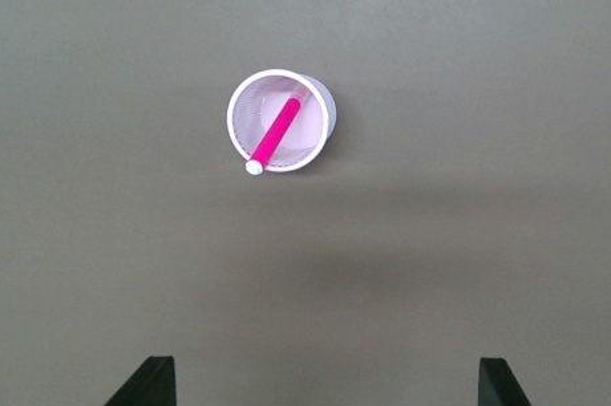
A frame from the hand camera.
Relative to the claw's center line in the wrist camera, how far up or down is the pink marker at column 272, row 137? I need it in m. No need to be exact.
=> 0.07 up
Is the pink marker at column 272, row 137 located on the left relative to the gripper in this image? Reply YES or NO.
=> YES
What is the remaining forward travel for the fingers to reach the pink marker at column 272, row 137? I need it in m. No need to be exact. Leave out the unit.
=> 0.31
